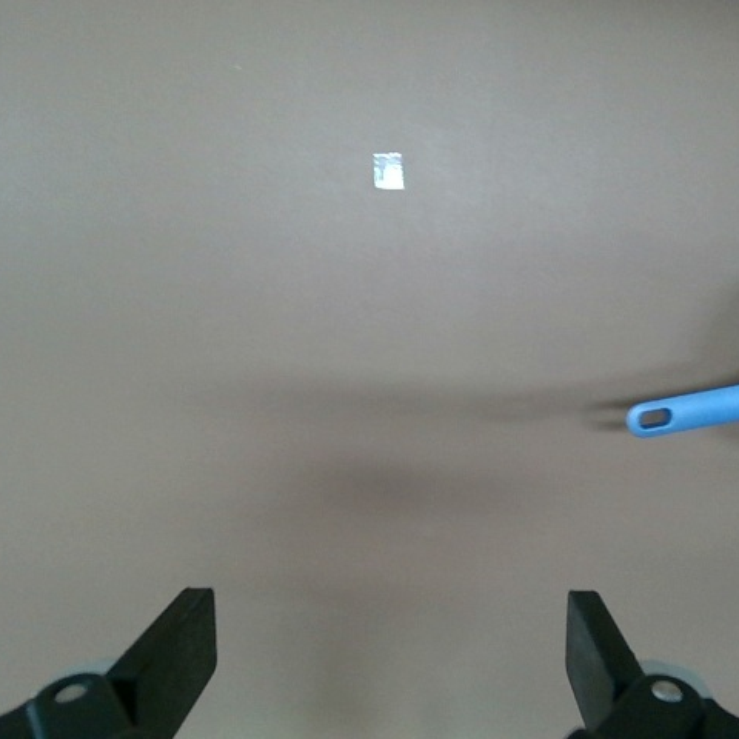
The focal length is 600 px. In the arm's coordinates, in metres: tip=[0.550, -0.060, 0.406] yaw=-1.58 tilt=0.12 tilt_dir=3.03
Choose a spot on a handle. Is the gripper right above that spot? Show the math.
Handle: pixel (719, 407)
Going straight down, the gripper lands at: (425, 351)
Error right in the image: about 0.238 m
Error up in the image: about -0.034 m
Image right, in the arm's axes = (cos(yaw), sin(yaw)) = (cos(-1.58), sin(-1.58)) = (-0.009, -1.000)
Image up, in the arm's axes = (-sin(yaw), cos(yaw)) = (1.000, -0.009)
Move = error right * image right + error up * image up = 0.238 * (-0.009, -1.000) + (-0.034) * (1.000, -0.009) = (-0.036, -0.238) m
Target = tip + move = (0.550, -0.060) + (-0.036, -0.238) = (0.514, -0.298) m
Distance to move = sqrt((-0.036)^2 + (-0.238)^2) = 0.241 m
Lined up (within 0.02 m)? 0.241 >= 0.02, so no
